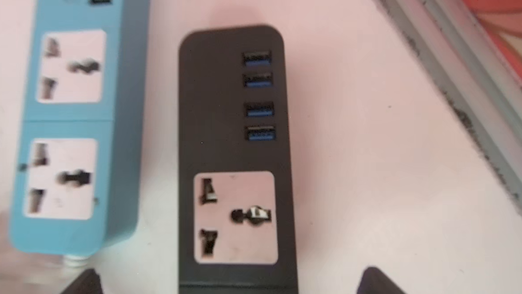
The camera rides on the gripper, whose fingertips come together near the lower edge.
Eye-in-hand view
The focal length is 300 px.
<question>Determine if the end effector, advanced 0.04 metres along its pointing direction, would still be short of the black power strip at column 232, row 107. Answer yes or no.</question>
<answer>yes</answer>
<question>Is the gripper lined up with the black power strip at column 232, row 107 to within 0.02 metres? Answer yes or no.</question>
<answer>no</answer>
<question>You're looking through the wrist camera. How would you move to aim straight at the blue power strip at column 80, row 71?</question>
<answer>0.077 metres left and 0.039 metres up</answer>
<question>Looking down the gripper's axis, how far ahead of the tips is the blue power strip at column 80, row 71?</question>
<answer>0.082 metres</answer>
